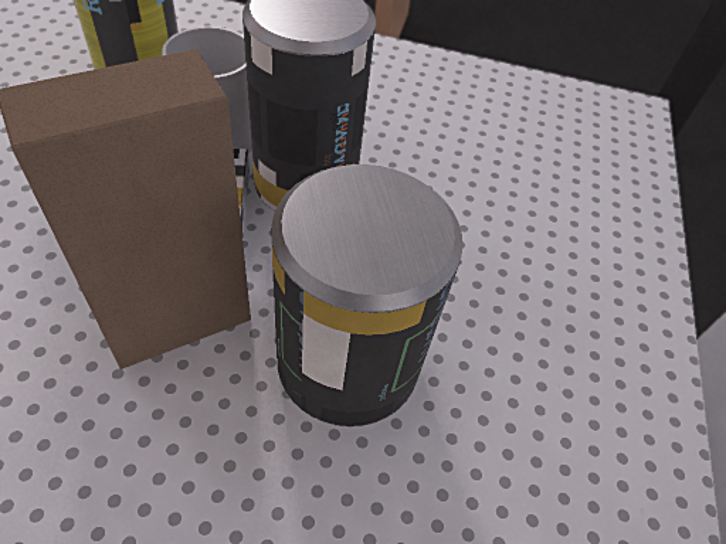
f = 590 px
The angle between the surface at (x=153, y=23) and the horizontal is 90°.
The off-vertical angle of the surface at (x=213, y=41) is 1°.
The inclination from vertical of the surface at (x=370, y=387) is 0°.
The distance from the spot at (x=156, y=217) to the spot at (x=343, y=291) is 84 mm.
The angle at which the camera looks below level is 52°.
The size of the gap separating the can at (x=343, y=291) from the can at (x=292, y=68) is 62 mm.
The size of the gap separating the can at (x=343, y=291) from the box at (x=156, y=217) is 21 mm.
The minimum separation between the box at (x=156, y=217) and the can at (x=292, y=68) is 54 mm.
